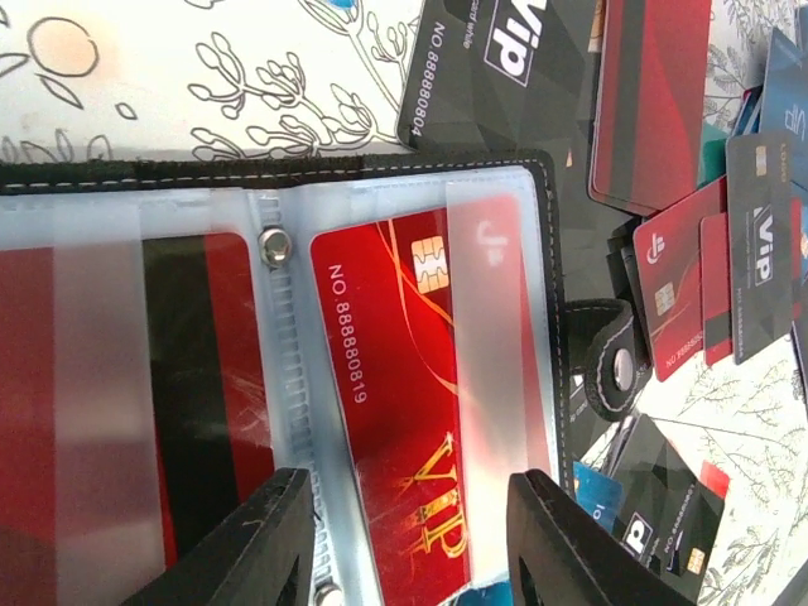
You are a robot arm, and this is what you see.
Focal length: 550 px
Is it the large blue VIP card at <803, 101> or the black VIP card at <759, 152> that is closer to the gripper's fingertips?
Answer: black VIP card
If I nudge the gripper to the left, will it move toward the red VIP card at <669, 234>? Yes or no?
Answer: No
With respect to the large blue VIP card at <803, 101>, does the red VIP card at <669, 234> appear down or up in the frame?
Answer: down
